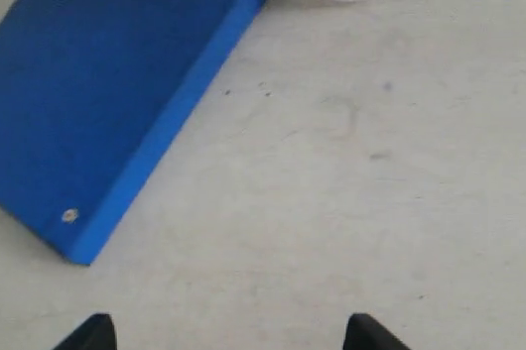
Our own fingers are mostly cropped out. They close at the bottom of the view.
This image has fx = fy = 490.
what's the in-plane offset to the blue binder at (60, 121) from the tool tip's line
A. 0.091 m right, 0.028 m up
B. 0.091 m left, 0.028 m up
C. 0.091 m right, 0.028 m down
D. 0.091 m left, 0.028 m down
B
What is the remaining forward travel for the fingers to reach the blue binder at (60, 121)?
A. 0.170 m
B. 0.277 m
A
